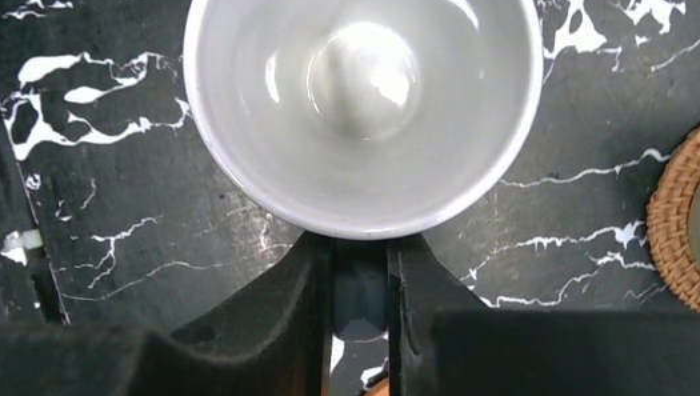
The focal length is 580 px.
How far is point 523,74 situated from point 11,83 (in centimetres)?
21.9

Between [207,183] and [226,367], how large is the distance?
20.9 cm

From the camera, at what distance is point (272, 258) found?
252 mm

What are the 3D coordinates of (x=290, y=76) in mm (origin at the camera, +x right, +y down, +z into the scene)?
(-14, -29, 136)

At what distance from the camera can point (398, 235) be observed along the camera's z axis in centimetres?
11.3

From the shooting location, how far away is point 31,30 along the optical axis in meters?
0.239

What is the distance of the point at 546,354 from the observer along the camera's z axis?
0.105 feet

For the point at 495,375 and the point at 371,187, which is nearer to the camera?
the point at 495,375

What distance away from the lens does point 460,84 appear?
12.9cm

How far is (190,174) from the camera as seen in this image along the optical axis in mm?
247

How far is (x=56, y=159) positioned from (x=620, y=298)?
0.813ft

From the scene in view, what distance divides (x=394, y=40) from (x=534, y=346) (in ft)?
0.383

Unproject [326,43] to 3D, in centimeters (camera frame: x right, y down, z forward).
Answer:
(-0.6, -3.8, 14.1)

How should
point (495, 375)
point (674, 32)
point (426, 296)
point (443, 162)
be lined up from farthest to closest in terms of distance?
1. point (674, 32)
2. point (443, 162)
3. point (426, 296)
4. point (495, 375)

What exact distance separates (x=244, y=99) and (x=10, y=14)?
173mm

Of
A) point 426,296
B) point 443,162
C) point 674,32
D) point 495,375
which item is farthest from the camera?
point 674,32

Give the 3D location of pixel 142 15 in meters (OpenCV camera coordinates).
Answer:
(-0.084, -0.074, 0.236)

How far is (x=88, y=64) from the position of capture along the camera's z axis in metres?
0.240

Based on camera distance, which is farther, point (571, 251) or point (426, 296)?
point (571, 251)

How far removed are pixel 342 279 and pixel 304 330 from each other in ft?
0.144

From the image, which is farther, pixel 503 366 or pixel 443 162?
pixel 443 162

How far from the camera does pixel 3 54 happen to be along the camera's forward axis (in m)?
0.241

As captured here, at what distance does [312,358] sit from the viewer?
0.092 m
